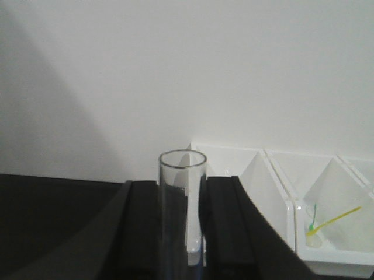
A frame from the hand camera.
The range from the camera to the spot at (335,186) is 0.582 m.
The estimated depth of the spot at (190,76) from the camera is 0.568 m.
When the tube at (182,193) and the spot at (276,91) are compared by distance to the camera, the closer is the tube at (182,193).
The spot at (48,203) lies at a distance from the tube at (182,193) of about 0.558 m.
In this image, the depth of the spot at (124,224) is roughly 0.085 m.
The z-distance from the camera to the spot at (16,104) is 0.590 m.
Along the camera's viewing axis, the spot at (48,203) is 0.577 m out.
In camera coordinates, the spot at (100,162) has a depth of 0.641 m.
